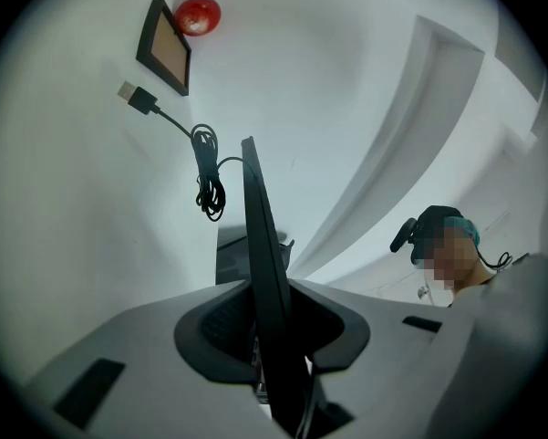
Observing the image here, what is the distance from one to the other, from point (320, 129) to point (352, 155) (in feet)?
0.558

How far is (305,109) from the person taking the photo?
295 millimetres

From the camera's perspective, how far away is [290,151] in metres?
0.398

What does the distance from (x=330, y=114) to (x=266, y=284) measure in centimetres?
42.9

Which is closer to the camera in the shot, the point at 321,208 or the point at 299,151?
the point at 299,151

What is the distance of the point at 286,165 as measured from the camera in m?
0.442

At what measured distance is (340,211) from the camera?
71.1 centimetres

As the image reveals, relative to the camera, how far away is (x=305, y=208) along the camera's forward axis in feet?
2.147

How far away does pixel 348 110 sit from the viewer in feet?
0.975

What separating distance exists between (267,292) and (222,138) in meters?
0.393

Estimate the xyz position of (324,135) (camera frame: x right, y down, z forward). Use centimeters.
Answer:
(15.2, -25.1, 36.2)

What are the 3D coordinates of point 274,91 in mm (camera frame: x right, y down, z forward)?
(4, -303, 255)

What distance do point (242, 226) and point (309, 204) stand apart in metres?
0.349

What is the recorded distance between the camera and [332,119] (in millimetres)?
319

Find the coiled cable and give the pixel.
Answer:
(207,169)

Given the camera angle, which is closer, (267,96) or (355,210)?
(267,96)

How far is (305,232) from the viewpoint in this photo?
33.05 inches

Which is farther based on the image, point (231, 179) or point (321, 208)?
point (321, 208)
